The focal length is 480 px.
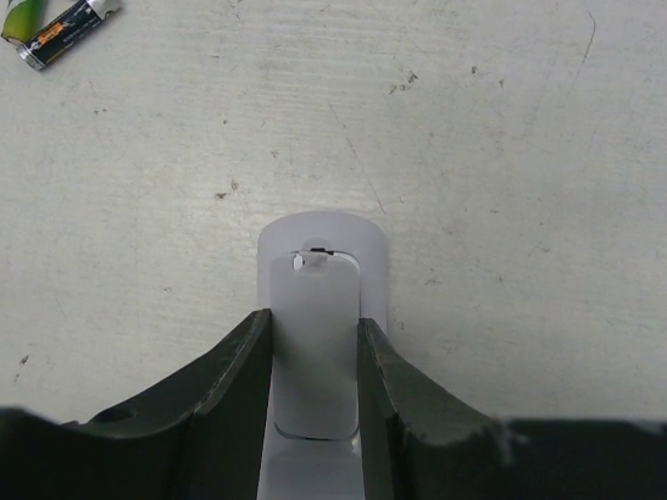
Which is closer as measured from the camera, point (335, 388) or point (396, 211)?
point (335, 388)

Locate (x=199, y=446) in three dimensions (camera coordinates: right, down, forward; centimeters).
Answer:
(-1.8, 2.6, 6.3)

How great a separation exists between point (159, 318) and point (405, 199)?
0.103 meters

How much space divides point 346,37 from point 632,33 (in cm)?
10.8

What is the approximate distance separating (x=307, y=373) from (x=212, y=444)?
0.077 metres

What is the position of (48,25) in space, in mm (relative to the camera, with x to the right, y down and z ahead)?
(-109, -86, 182)

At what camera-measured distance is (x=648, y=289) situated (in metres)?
0.174

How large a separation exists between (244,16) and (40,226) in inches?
4.48

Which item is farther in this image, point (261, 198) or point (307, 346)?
point (261, 198)

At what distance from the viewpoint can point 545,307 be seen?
175mm

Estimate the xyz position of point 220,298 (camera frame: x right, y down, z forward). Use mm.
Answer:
(-42, 18, 179)

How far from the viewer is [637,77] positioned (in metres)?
0.182

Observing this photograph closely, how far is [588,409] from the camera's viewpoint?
0.560 ft

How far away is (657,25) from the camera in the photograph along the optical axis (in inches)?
7.21

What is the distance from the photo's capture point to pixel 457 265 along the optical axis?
0.177 meters

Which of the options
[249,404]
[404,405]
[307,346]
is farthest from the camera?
[307,346]

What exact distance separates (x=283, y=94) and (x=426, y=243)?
0.258ft

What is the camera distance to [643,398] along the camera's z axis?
0.559 ft

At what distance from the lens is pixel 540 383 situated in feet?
0.564

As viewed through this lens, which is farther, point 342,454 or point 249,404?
point 342,454

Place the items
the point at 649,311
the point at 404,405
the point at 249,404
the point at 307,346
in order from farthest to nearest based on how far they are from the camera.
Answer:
1. the point at 649,311
2. the point at 307,346
3. the point at 249,404
4. the point at 404,405

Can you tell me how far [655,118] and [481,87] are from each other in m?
0.066

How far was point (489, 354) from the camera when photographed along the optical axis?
0.570 ft
